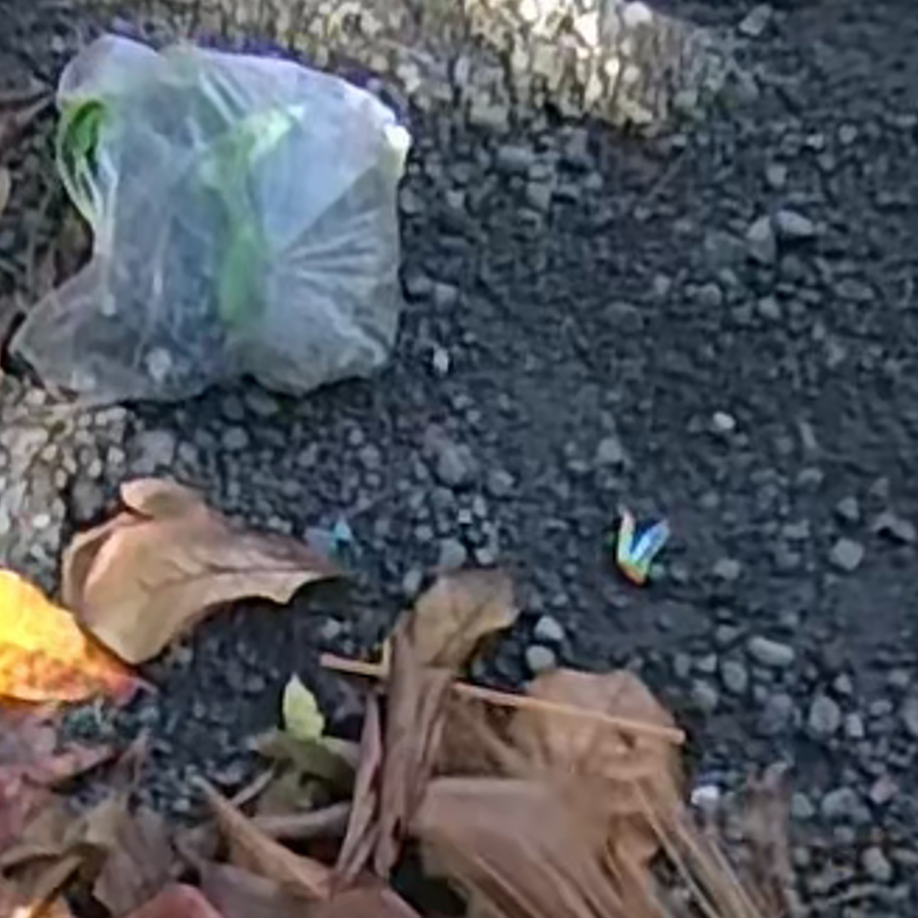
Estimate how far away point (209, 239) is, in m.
1.26
